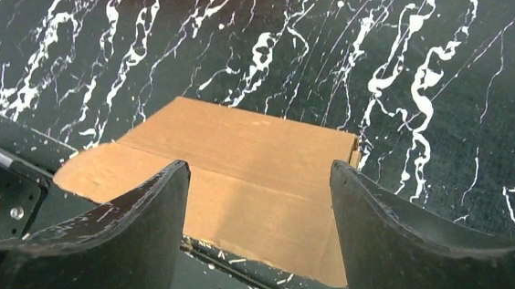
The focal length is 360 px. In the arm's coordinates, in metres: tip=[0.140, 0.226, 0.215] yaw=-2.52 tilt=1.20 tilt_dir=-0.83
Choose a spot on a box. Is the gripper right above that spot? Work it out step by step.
Box: pixel (259, 204)
Going straight down, the gripper lands at: (301, 196)
Error right in the picture ≈ -0.025 m
Error up in the picture ≈ -0.006 m
Picture right, in the arm's axes = (cos(yaw), sin(yaw)) = (cos(-2.52), sin(-2.52)) = (-0.813, -0.582)
Picture up, in the arm's axes = (-sin(yaw), cos(yaw)) = (0.582, -0.813)
Move = error right * picture right + error up * picture up = -0.025 * (-0.813, -0.582) + (-0.006) * (0.582, -0.813) = (0.017, 0.019) m
New position = tip + move = (0.140, 0.226) + (0.017, 0.019) = (0.157, 0.245) m
Length of the move = sqrt(0.017^2 + 0.019^2) = 0.025 m
Lined up (within 0.02 m)? 0.025 >= 0.02, so no
